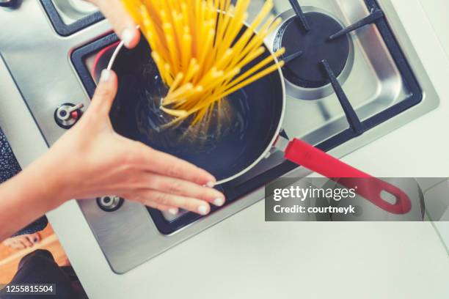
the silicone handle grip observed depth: 63 cm
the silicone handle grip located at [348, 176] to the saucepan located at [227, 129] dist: 14 cm
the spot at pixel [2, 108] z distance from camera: 65 cm
